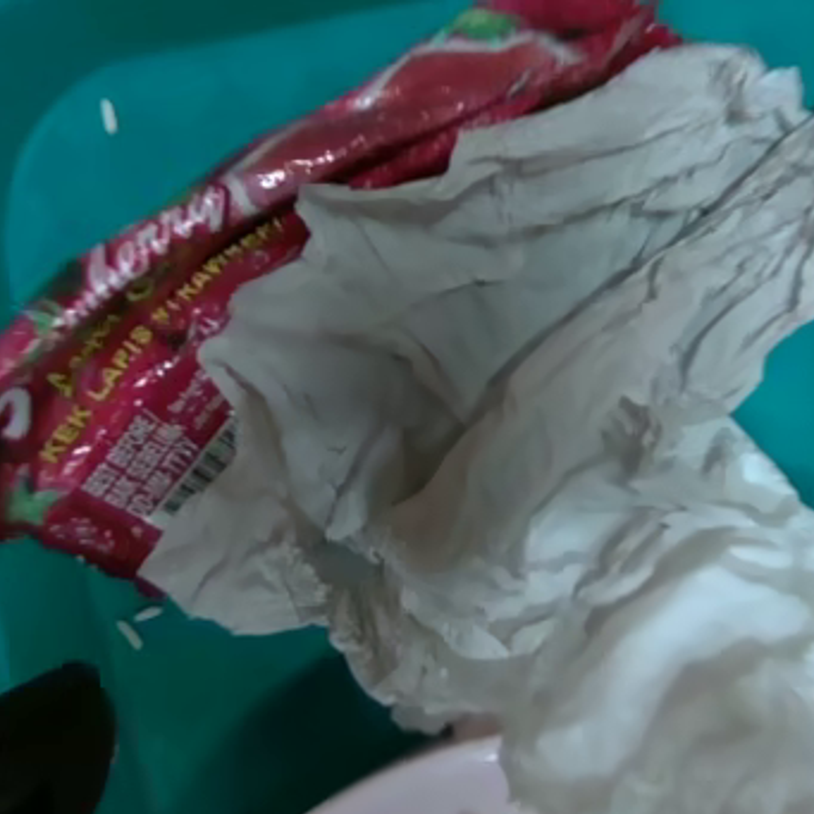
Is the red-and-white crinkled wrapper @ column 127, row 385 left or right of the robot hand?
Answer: left
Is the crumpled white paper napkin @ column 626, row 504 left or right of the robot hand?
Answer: right
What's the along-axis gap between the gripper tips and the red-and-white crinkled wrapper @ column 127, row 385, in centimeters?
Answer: 5.0
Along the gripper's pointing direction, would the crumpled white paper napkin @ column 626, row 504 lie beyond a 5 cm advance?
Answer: no
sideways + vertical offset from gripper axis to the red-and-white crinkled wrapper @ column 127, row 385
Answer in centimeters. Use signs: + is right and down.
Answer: -6.0, -2.2
